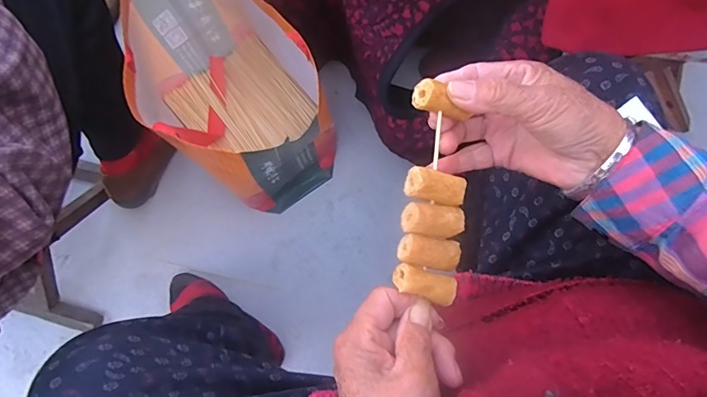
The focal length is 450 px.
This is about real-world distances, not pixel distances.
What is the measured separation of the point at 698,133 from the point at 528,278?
2.267ft

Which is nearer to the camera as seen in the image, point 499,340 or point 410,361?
point 410,361

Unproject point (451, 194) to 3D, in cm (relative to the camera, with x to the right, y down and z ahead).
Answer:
(6.4, -0.2, 29.9)

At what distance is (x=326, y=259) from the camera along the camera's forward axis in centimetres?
81.5

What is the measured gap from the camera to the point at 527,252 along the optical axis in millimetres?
416

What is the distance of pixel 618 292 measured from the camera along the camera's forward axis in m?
0.336

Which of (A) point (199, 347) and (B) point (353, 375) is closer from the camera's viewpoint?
(B) point (353, 375)

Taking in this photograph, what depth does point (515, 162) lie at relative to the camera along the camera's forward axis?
0.331m

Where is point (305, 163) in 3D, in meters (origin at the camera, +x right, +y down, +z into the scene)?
(-0.080, -0.059, 0.752)

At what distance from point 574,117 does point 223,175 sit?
465mm

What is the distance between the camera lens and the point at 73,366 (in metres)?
0.339

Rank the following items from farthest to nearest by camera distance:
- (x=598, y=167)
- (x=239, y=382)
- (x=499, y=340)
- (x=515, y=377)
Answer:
(x=239, y=382) → (x=499, y=340) → (x=598, y=167) → (x=515, y=377)

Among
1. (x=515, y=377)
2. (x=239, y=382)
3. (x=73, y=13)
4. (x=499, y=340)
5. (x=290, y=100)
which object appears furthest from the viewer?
(x=290, y=100)

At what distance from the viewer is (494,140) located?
339 millimetres

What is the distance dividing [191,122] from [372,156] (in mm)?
322

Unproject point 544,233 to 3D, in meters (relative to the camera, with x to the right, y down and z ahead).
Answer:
(0.173, 0.032, 0.411)

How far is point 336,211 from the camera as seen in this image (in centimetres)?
83.1

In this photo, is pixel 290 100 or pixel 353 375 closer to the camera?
pixel 353 375

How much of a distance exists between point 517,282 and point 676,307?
11.3 cm

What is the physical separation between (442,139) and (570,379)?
0.530ft

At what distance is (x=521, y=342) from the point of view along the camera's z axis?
304mm

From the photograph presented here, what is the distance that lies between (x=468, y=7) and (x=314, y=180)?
38.5cm

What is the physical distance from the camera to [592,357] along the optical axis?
25.1 centimetres
